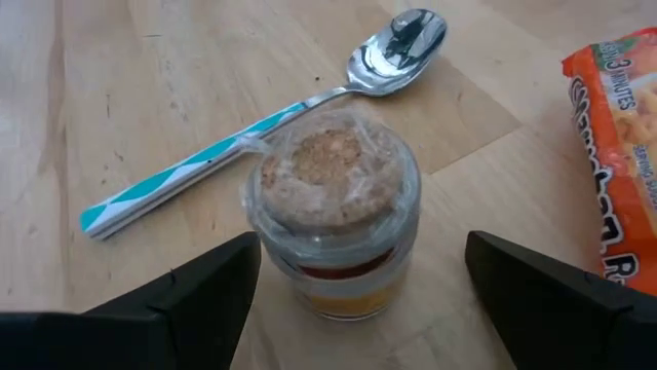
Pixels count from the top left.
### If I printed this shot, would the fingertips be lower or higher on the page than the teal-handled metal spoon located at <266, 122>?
lower

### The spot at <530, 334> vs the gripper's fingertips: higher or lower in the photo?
lower

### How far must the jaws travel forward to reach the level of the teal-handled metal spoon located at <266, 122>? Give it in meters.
0.050 m

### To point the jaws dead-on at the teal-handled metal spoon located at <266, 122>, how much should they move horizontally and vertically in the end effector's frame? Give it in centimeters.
3.8 cm to the left, then 3.1 cm up

